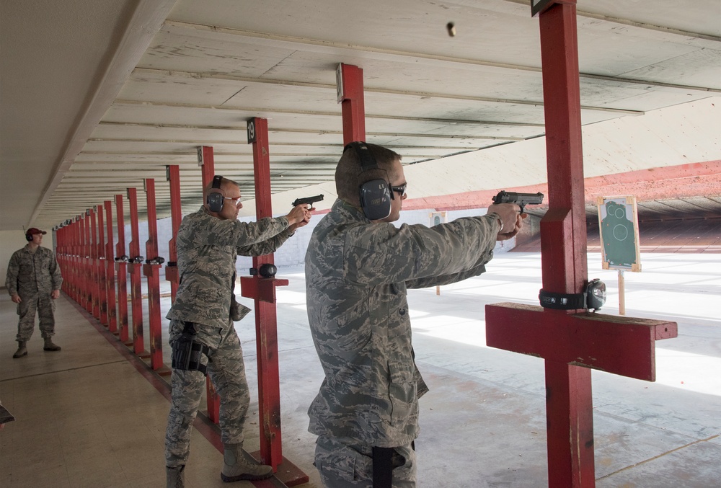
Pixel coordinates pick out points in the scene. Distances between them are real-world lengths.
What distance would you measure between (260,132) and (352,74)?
1.16 m

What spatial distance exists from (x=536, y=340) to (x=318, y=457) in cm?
73

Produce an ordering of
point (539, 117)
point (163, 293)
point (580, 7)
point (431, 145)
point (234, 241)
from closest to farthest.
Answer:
1. point (580, 7)
2. point (234, 241)
3. point (539, 117)
4. point (431, 145)
5. point (163, 293)

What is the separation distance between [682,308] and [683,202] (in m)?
10.8

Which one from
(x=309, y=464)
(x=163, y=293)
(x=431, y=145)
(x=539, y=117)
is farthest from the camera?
(x=163, y=293)

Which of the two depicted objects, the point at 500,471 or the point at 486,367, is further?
the point at 486,367

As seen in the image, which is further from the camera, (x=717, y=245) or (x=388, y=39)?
(x=717, y=245)

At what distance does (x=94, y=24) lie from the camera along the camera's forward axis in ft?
5.93

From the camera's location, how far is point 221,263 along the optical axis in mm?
3102

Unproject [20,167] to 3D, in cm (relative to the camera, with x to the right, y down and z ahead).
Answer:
(-299, -67, 468)

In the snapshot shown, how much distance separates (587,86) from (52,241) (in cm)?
2392

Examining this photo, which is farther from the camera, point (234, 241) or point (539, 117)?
point (539, 117)

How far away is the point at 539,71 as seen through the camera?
296 centimetres

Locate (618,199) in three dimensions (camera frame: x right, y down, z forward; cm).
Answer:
(423, -73, 872)

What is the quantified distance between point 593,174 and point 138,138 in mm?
4545

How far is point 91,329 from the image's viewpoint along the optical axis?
9.55 metres

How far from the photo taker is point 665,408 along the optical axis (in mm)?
4285

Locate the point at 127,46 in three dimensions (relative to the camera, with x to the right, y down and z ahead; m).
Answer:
(-0.86, -0.72, 1.95)

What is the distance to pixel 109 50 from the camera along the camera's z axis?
2047mm

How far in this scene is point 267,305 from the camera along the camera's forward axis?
3.41m

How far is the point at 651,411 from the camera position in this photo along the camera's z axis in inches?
166

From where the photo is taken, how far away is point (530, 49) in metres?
2.56

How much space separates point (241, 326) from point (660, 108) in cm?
784
